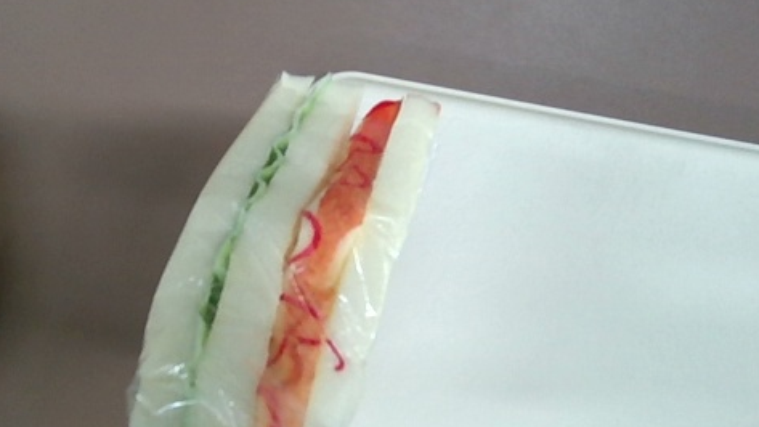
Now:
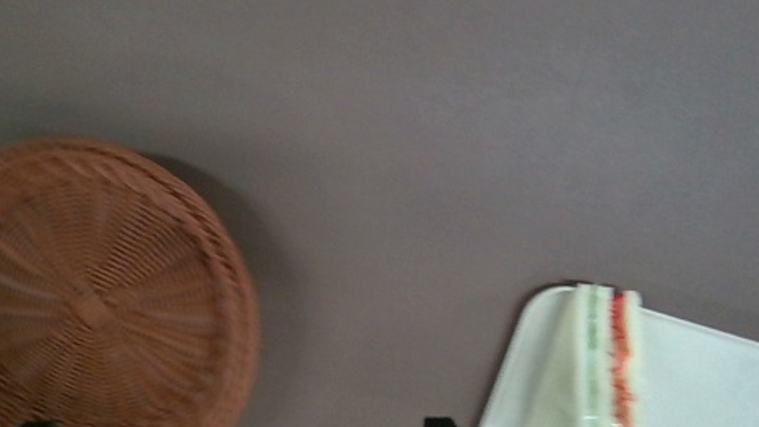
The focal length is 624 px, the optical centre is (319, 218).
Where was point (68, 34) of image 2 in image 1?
out of view
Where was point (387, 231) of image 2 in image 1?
[95, 36]
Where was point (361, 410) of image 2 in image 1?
[114, 293]
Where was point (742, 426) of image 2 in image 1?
[608, 241]
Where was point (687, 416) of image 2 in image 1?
[538, 239]
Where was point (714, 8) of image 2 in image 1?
out of view
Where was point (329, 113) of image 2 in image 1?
out of view
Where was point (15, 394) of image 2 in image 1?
out of view
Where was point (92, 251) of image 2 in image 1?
out of view
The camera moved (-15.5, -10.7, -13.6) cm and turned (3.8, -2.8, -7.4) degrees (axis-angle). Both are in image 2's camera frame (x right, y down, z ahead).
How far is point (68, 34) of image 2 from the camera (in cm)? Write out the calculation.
Match in image 1: out of view, so can't triangulate
Estimated depth ≈ 50.5 cm
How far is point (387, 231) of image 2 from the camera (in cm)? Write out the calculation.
Match in image 1: (95, 36)
Lens distortion: small
Corrected for the turn = (95, 36) rotated by (-3.8, 2.8, 7.4) degrees = (154, 58)
Shift in x = 154 − 387 = -233 px
Pixels from centre = 154 − 319 = -165 px
Depth = (focal length × move right − pixels from centre × move ahead) / shift = (624 × (-15.5) − (-165) × (-13.6)) / (-233) = (-9672 − 2244) / (-233) = -11916 / (-233) = 51.1 cm
